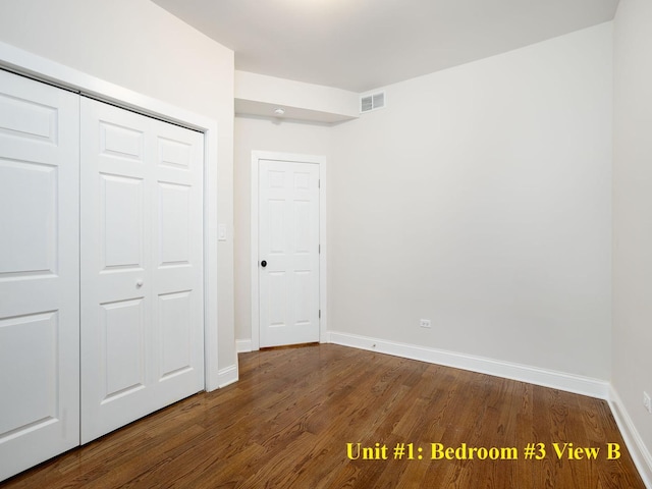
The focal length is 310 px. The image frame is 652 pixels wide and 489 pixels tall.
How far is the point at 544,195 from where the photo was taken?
8.83ft

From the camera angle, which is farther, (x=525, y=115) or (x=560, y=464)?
(x=525, y=115)

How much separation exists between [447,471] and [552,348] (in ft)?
5.33

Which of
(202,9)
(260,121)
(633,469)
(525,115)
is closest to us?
(633,469)

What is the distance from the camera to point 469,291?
3049mm

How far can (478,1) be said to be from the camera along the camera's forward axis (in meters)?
2.22

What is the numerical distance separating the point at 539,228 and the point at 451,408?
1679 mm

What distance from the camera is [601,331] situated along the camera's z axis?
2479 mm

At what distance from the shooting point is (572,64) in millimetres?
2562

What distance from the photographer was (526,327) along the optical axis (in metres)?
2.77

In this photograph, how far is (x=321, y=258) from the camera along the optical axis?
154 inches

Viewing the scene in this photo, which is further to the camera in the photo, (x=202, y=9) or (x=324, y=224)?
(x=324, y=224)

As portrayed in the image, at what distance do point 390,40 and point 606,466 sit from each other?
3281 mm

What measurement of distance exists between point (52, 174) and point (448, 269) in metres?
3.19

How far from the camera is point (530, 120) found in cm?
274

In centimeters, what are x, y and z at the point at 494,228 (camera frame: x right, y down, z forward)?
(157, -15, 291)

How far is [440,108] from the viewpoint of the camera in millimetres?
3201

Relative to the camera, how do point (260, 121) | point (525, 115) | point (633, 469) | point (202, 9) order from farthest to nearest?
point (260, 121)
point (525, 115)
point (202, 9)
point (633, 469)

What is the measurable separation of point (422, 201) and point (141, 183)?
8.47ft

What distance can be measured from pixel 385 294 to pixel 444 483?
2063 millimetres

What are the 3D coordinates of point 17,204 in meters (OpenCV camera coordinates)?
(-1.63, -0.21, 1.66)

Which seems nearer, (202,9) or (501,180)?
(202,9)

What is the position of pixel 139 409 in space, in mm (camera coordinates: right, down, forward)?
(-1302, 1146, 2174)
